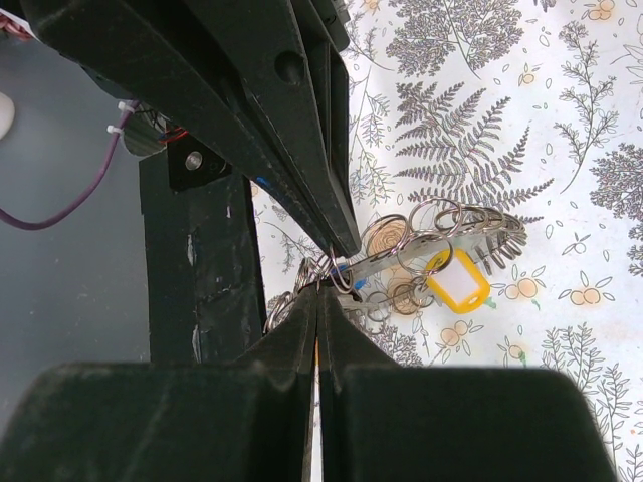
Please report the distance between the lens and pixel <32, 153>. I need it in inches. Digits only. 20.1
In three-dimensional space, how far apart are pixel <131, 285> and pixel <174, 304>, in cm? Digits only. 6.2
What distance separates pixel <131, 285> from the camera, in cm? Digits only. 39.5
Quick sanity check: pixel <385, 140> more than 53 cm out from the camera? Nope.
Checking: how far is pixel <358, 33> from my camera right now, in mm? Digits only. 357
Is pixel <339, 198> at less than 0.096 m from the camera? Nope.
